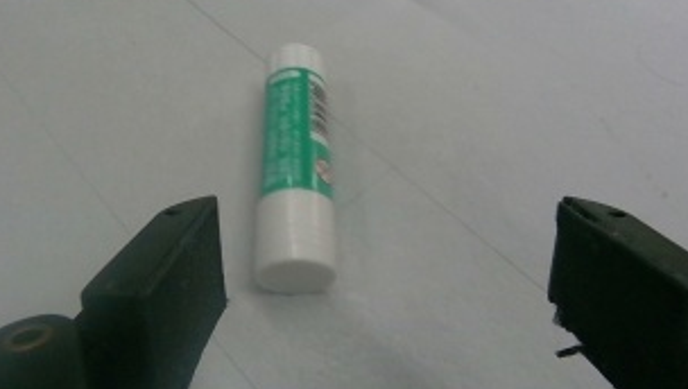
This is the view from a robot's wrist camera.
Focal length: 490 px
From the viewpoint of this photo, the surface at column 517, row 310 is one hundred sixty-six millimetres away.
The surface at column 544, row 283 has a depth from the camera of one hundred seventy-two millimetres.
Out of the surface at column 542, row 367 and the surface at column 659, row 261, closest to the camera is the surface at column 659, row 261.
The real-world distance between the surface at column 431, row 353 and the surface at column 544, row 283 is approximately forty-nine millimetres.
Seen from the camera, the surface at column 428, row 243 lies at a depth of one hundred seventy-eight millimetres.
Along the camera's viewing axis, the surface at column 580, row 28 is two hundred forty-nine millimetres out.
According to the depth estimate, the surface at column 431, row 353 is one hundred fifty-six millimetres from the camera.
